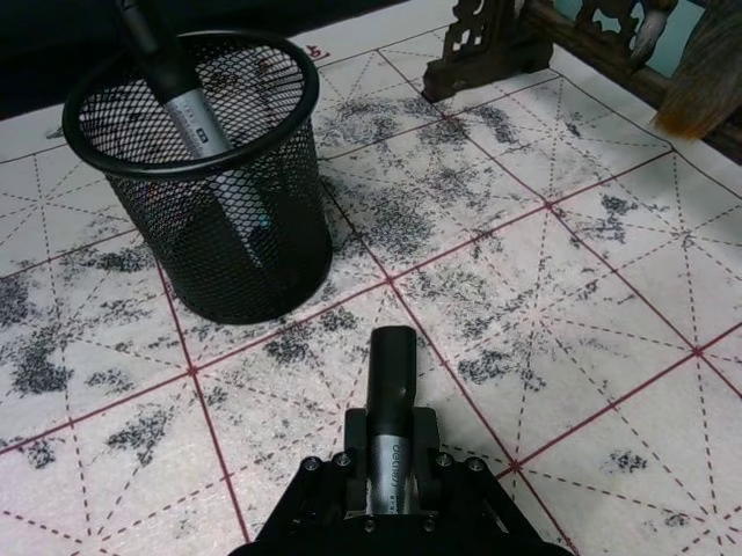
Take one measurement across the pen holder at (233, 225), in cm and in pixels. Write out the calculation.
Physical size ≈ 7.6 cm
Edges: (112, 186), (316, 170)
Size in pixels = √((316 - 112)² + (186 - 170)²) = 205 px
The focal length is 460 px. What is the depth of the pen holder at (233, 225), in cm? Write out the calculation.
Depth = focal length × physical size / size in pixels = 460 × 7.6 / 205 = 17.1 cm
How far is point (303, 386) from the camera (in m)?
0.201
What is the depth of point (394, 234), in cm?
24.8
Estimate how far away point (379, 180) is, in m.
0.273
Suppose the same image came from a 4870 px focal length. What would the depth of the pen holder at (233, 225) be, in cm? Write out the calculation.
Depth = focal length × physical size / size in pixels = 4870 × 7.6 / 205 = 180.5 cm
